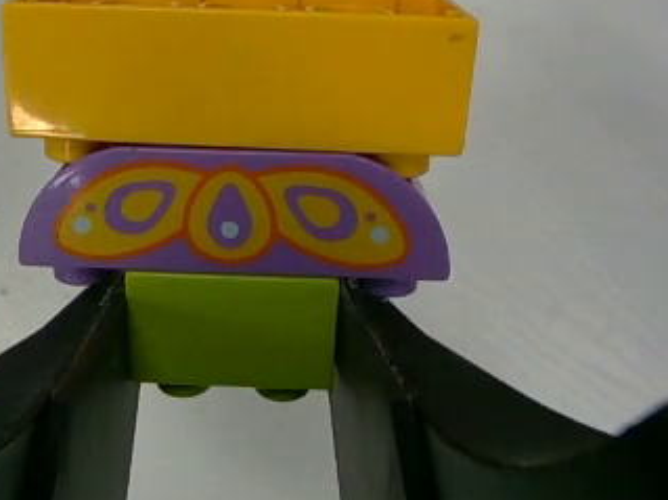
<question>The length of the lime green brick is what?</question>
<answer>3.0 cm</answer>
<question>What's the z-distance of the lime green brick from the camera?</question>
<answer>12.4 cm</answer>
